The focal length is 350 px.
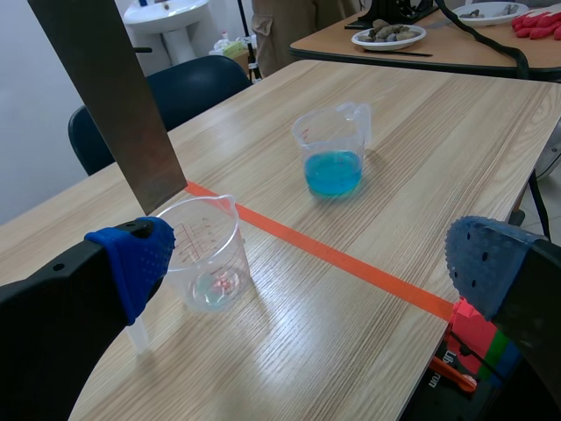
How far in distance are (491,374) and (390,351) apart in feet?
0.251

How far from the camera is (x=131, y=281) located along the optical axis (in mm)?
90

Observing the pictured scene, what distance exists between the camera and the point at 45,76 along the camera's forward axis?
1470 millimetres

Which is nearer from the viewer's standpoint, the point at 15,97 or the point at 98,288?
the point at 98,288

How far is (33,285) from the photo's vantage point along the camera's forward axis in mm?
63

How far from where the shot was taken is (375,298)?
0.327 meters

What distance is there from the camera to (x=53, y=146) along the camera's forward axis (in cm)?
146.9

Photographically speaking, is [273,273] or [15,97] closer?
[273,273]

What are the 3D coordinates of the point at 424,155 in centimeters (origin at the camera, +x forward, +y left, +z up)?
(48.8, -20.1, 8.9)

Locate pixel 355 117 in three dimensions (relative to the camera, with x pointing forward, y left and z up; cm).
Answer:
(44.6, -9.4, 13.1)

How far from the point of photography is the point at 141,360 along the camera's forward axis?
1.049ft

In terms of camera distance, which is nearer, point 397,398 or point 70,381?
point 70,381

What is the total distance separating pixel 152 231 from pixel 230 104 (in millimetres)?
701

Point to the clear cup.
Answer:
(206, 255)

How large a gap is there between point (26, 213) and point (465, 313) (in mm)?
629

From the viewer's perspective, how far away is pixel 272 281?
363mm

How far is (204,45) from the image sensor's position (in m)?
2.425

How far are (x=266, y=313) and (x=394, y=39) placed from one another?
2.522 feet
